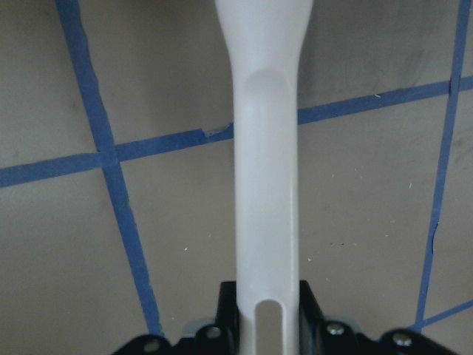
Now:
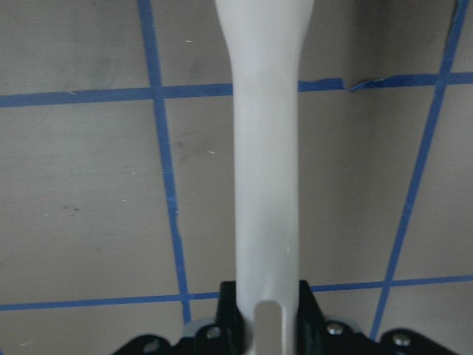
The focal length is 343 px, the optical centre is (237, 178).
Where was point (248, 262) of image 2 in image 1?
moved
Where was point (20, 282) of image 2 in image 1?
out of view
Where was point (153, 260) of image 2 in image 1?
[397, 289]
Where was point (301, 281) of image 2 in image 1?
on the gripper
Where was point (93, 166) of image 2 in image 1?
[371, 185]
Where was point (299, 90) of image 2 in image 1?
out of view
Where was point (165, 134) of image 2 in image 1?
[448, 133]
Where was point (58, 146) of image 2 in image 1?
[343, 166]
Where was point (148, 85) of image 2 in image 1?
[448, 77]
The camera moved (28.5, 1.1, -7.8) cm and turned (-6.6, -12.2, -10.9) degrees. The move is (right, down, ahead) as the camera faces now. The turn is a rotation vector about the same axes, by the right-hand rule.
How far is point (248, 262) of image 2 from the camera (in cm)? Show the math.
Match in image 1: it moved, so can't triangulate
Depth by eye ~ 12.7 cm
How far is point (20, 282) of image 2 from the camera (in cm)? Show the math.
Match in image 1: out of view, so can't triangulate
Depth by eye ~ 37.8 cm
